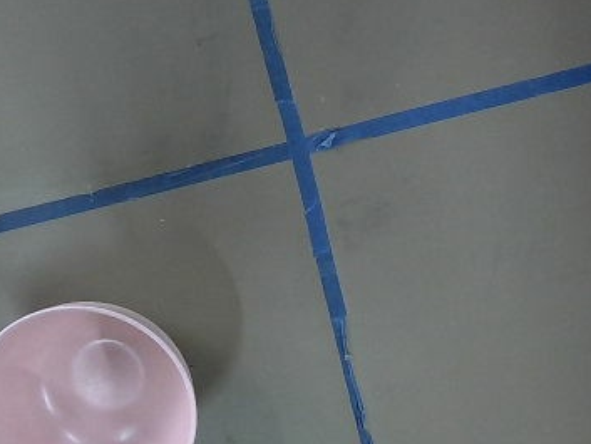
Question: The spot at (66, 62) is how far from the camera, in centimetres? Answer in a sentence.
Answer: The camera is separated from the spot at (66, 62) by 42.6 cm.

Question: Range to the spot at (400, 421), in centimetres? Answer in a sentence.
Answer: Measured from the camera, the spot at (400, 421) is 46.2 cm away.

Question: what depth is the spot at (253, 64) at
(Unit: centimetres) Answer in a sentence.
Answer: The spot at (253, 64) appears at a camera distance of 42.5 cm.

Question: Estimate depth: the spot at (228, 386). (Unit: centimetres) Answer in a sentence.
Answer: The spot at (228, 386) has a depth from the camera of 46.0 cm.

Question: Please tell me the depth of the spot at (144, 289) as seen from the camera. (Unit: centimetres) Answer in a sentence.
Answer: Measured from the camera, the spot at (144, 289) is 44.9 cm away.

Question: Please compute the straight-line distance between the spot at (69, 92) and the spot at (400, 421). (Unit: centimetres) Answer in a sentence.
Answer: The distance of the spot at (69, 92) from the spot at (400, 421) is about 26.8 cm.

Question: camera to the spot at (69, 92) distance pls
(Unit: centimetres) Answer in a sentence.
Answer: Relative to the camera, the spot at (69, 92) sits at a depth of 42.9 cm.

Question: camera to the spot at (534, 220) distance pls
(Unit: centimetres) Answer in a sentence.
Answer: From the viewpoint of this photo, the spot at (534, 220) is 43.8 cm away.

